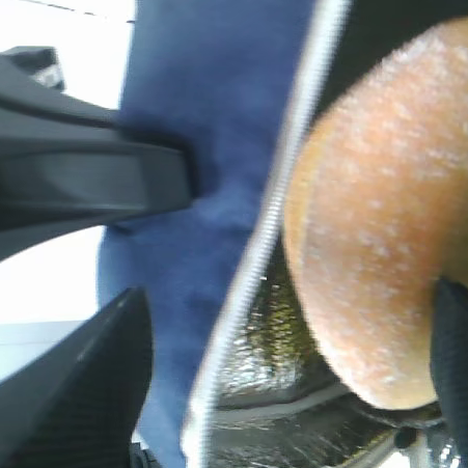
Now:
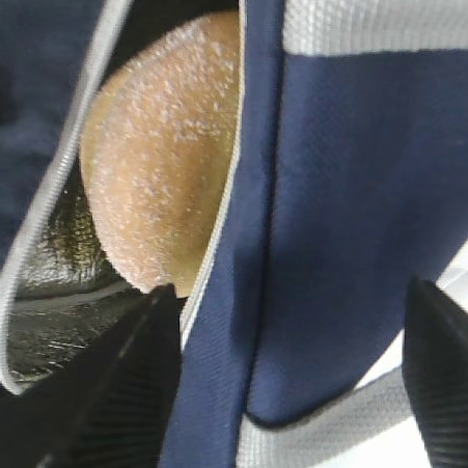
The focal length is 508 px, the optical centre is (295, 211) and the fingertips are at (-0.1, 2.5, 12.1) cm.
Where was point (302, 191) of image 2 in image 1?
out of view
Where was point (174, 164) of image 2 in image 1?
[417, 212]
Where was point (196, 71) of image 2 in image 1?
[437, 84]
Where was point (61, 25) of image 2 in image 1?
[264, 66]
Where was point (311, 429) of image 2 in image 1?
out of view
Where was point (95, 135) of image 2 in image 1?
[303, 194]
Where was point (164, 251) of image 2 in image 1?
[400, 339]
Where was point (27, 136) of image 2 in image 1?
[228, 207]
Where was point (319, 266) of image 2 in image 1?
out of view
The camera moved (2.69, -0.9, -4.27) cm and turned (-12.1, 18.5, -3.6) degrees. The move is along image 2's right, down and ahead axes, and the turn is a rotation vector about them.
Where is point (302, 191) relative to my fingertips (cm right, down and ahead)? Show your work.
Same point in image 1: out of view, so can't triangulate
Depth by eye ≈ 10.7 cm
Right of the camera = (x - centre x) × depth / focal length = (302 - 295) × 10.7 / 508 = 0.1 cm
Down from the camera = (y - centre y) × depth / focal length = (191 - 211) × 10.7 / 508 = -0.4 cm
Offset = (right, down, depth) - fingertips = (0.1, -0.4, 10.7) - (-0.1, 2.5, 12.1) = (0.2, -2.9, -1.4) cm
Between the fingers? no
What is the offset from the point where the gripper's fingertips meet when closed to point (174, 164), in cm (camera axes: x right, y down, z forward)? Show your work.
Same point in image 1: (417, 212)
Lens distortion: small
Corrected for the turn = (417, 212) rotated by (12.1, -18.5, 3.6) degrees = (254, 106)
Parallax in x = 254 - 174 = 80 px
Pixels from centre = 254 - 295 = -41 px
Depth = (focal length × move right - pixels from centre × move ahead) / parallax = (508 × 2.69 - (-41) × (-4.27)) / 80 = (1366.52 - 175.07) / 80 = 1191.45 / 80 = 14.9 cm
Right of the camera = (x - centre x) × depth / focal length = (174 - 295) × 14.9 / 508 = -3.5 cm
Down from the camera = (y - centre y) × depth / focal length = (164 - 211) × 14.9 / 508 = -1.4 cm
Offset = (right, down, depth) - fingertips = (-3.5, -1.4, 14.9) - (-0.1, 2.5, 12.1) = (-3.4, -3.9, 2.8) cm
Between the fingers? no
